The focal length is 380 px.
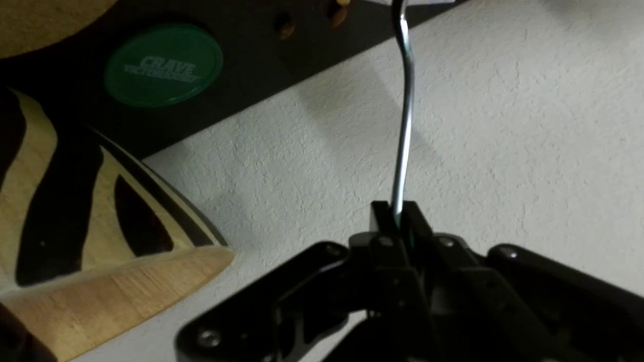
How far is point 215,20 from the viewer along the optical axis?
0.27m

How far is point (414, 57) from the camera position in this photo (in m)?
0.42

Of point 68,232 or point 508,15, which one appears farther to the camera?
point 508,15

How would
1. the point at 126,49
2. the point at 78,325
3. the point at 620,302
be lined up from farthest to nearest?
the point at 78,325 > the point at 126,49 > the point at 620,302

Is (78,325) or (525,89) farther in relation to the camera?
(525,89)

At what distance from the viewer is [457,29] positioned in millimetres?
430

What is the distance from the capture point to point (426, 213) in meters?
0.38

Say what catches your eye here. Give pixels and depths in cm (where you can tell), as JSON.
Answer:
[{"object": "wall", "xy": [506, 151], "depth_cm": 39.6}, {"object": "green lid", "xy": [163, 66], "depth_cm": 28.3}, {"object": "spoon", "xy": [405, 121]}]

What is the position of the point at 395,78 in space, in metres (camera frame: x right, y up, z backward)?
(0.082, 0.113, -0.418)

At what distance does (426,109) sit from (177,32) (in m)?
0.26

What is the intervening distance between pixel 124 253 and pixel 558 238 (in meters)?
0.39

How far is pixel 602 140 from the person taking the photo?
396 mm

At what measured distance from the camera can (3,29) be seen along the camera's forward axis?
7.64 inches

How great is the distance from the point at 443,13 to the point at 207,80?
0.924 feet

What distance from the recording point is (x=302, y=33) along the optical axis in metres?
0.34

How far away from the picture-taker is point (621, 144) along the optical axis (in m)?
0.39

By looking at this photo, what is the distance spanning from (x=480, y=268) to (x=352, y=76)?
345 mm

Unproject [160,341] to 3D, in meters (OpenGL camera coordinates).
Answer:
(-0.156, -0.156, -0.365)
